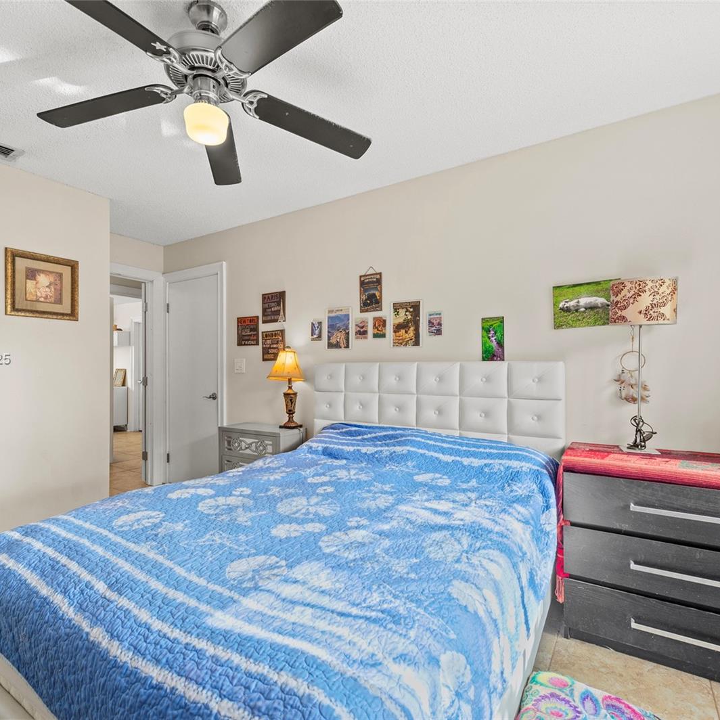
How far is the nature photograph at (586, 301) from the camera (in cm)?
228.0
